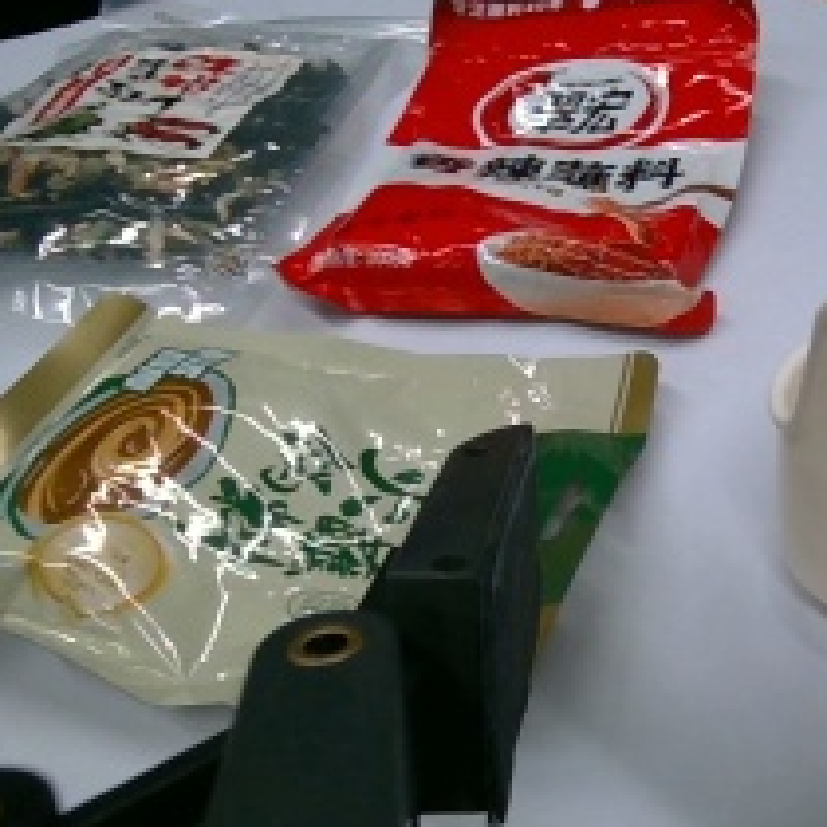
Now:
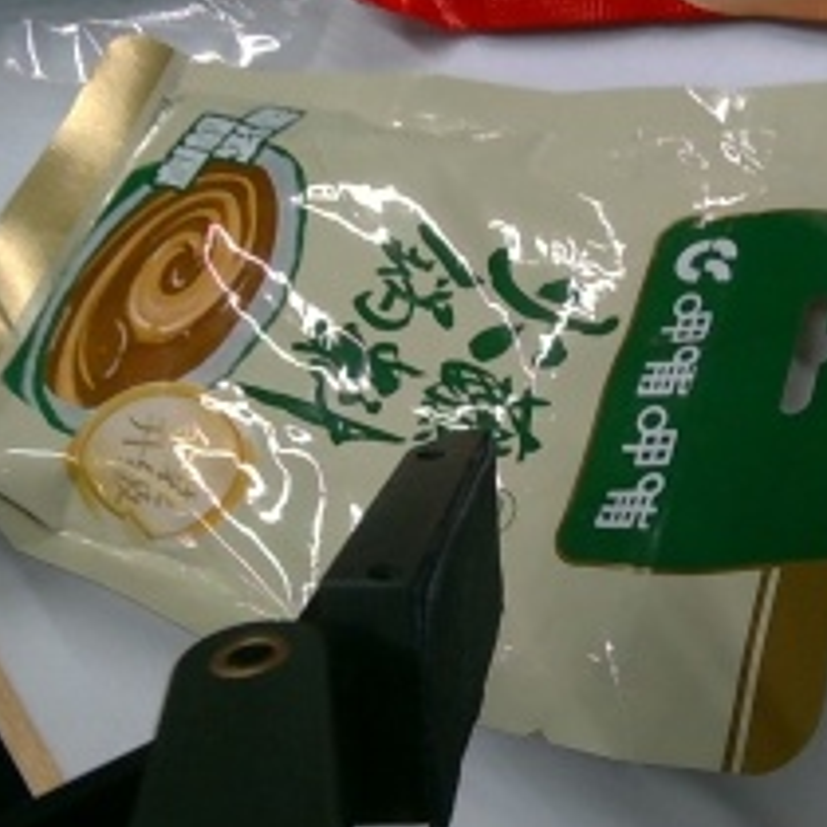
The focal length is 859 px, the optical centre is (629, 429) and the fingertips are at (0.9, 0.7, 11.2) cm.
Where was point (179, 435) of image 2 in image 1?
[115, 548]
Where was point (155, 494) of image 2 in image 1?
[91, 585]
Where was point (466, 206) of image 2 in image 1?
[350, 420]
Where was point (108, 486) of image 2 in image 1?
[55, 578]
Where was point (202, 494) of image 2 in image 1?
[126, 589]
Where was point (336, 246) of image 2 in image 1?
[252, 438]
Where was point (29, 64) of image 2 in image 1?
[32, 309]
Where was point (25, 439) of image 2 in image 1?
out of view
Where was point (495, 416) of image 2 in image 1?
[352, 552]
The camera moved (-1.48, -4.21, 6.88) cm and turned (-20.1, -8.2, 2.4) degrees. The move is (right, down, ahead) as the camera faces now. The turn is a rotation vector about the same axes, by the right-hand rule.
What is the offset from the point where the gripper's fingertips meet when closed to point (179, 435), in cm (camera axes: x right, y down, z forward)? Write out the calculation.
In image 1: (115, 548)
Lens distortion: small
With the camera's turn undone = (115, 548) rotated by (20.1, 8.2, -2.4) degrees = (265, 263)
Shift in y = 263 - 435 = -172 px
Pixels from centre = 263 - 429 = -166 px
Depth = (focal length * move down - pixels from centre * move ahead) / shift = (859 * (-4.21) - (-166) * 6.88) / (-172) = (-3616.39 - (-1142.08)) / (-172) = -2474.31 / (-172) = 14.4 cm
Right of the camera = (x - centre x) * depth / focal length = (179 - 629) * 14.4 / 859 = -7.5 cm
Down from the camera = (y - centre y) * depth / focal length = (435 - 429) * 14.4 / 859 = 0.1 cm
From the fingertips = (right, down, depth) - fingertips = (-7.5, 0.1, 14.4) - (0.9, 0.7, 11.2) = (-8.4, -0.6, 3.2) cm
Is that point where the fingertips would close? no
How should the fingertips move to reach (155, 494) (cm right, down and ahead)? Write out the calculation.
In image 1: (91, 585)
Lens distortion: small
With the camera's turn undone = (91, 585) rotated by (20.1, 8.2, -2.4) degrees = (252, 298)
Shift in y = 298 - 494 = -196 px
Pixels from centre = 298 - 429 = -131 px
Depth = (focal length * move down - pixels from centre * move ahead) / shift = (859 * (-4.21) - (-131) * 6.88) / (-196) = (-3616.39 - (-901.28)) / (-196) = -2715.11 / (-196) = 13.9 cm
Right of the camera = (x - centre x) * depth / focal length = (155 - 629) * 13.9 / 859 = -7.7 cm
Down from the camera = (y - centre y) * depth / focal length = (494 - 429) * 13.9 / 859 = 1.1 cm
From the fingertips = (right, down, depth) - fingertips = (-7.7, 1.1, 13.9) - (0.9, 0.7, 11.2) = (-8.6, 0.4, 2.7) cm
Is that point where the fingertips would close? no
